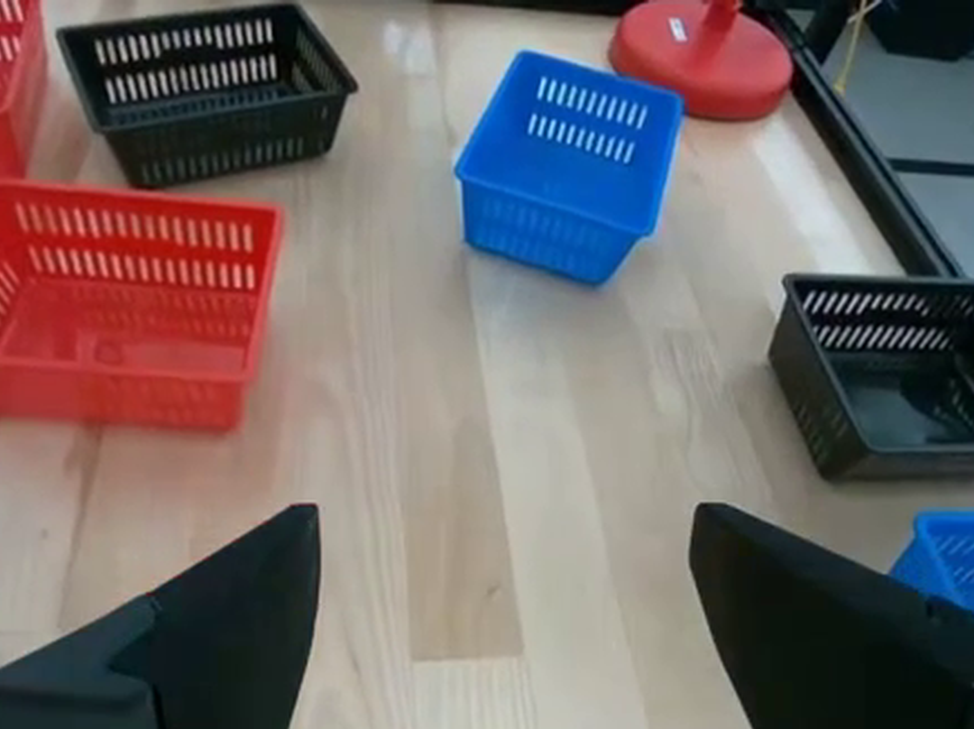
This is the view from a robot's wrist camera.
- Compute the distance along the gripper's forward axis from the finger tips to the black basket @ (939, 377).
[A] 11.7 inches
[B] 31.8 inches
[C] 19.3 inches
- A
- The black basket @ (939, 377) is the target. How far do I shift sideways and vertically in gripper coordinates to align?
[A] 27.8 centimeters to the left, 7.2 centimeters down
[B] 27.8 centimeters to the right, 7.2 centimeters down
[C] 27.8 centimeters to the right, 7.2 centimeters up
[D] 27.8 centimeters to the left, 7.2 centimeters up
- B
